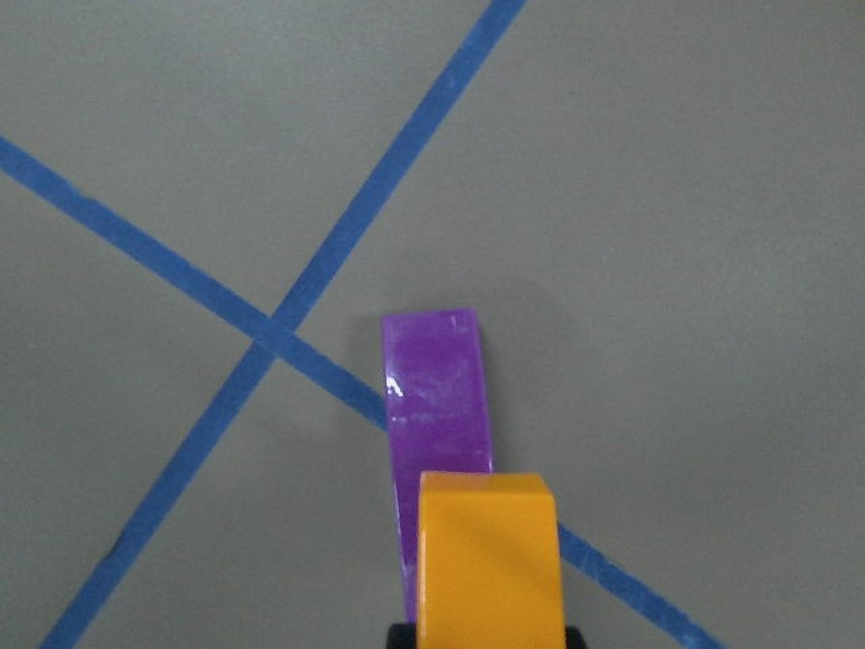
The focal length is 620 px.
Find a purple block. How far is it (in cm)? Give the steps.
Pixel: (434, 368)
Endpoints: (393, 469), (491, 459)
Size in the image = √((491 - 393)² + (469 - 459)²) = 99 px
Real size ≈ 3.0 cm
Depth = focal length · real size / size in the image = 620 · 3.0 / 99 = 18.8 cm
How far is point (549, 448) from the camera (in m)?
0.221
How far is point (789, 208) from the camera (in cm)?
21.9
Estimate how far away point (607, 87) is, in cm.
21.7
